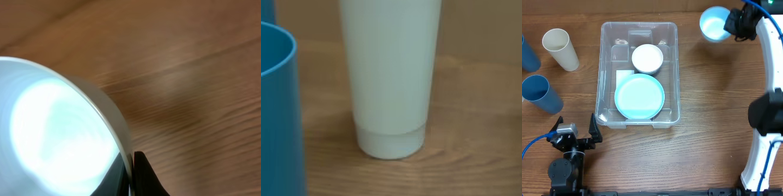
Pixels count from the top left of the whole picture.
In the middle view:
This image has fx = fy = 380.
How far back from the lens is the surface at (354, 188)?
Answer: approximately 0.35 m
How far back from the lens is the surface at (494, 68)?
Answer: approximately 0.57 m
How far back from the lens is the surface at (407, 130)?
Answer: approximately 0.37 m
